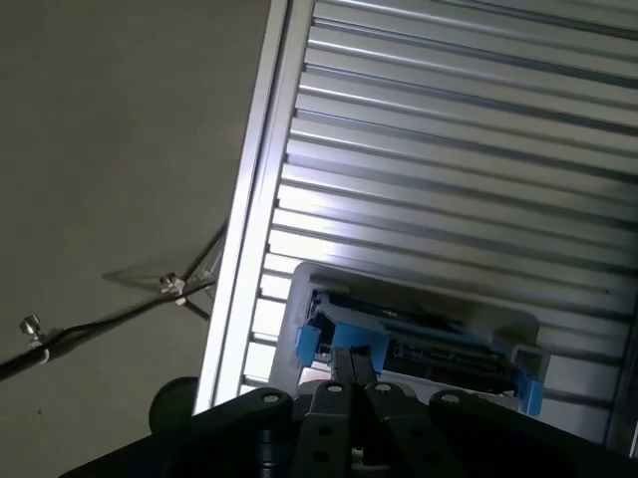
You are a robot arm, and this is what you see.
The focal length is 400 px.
Camera-to-spot at 343,304 range?
A. 21.2 inches B. 5.6 inches C. 10.9 inches
Answer:
C
nearer the camera? the spot at 135,408 or the spot at 532,154
A. the spot at 532,154 B. the spot at 135,408
Answer:
A
Report the depth value at the spot at 163,197.
A. 46.2 inches B. 23.0 inches C. 11.4 inches
Answer:
A
From the camera, how far is the spot at 155,250?
A. 46.4 inches B. 150.4 inches C. 83.5 inches
Answer:
A
Answer this for the image: the spot at 520,187 closer to the camera than the spot at 66,84?
A. No B. Yes
Answer:
B
What distance separates the spot at 135,408 from the spot at 155,250?
A. 63.5 inches B. 35.3 inches C. 19.6 inches D. 10.9 inches
Answer:
C
Based on this photo, what's the distance between the spot at 532,154 and the spot at 66,84?
A. 104.9 inches B. 51.8 inches C. 149.3 inches D. 73.7 inches
Answer:
B
